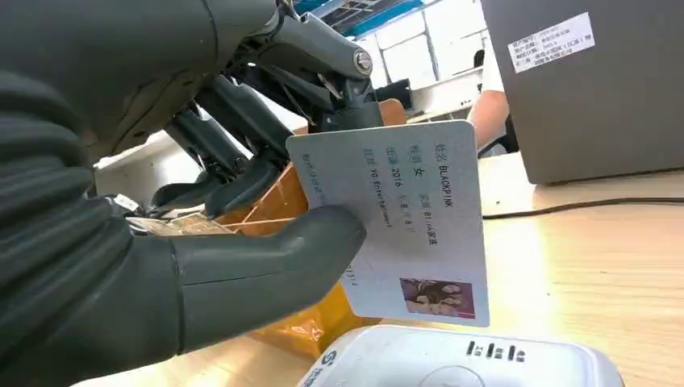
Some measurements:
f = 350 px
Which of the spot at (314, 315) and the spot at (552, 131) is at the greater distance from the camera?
the spot at (552, 131)
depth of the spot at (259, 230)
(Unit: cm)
roughly 25.3 centimeters
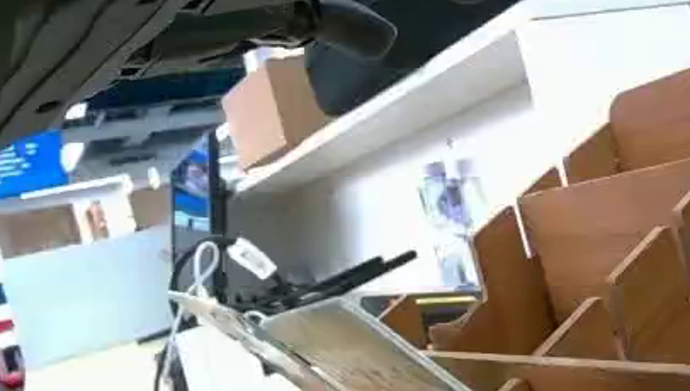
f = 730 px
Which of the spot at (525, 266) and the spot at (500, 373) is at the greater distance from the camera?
the spot at (525, 266)
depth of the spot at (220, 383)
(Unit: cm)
roughly 44.3 centimeters
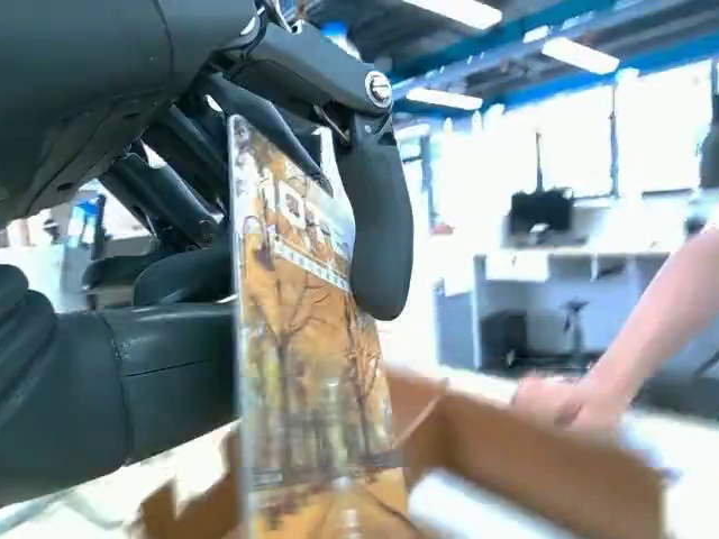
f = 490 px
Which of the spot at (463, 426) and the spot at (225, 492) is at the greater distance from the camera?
the spot at (225, 492)
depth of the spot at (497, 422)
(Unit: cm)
roughly 20.1 centimeters
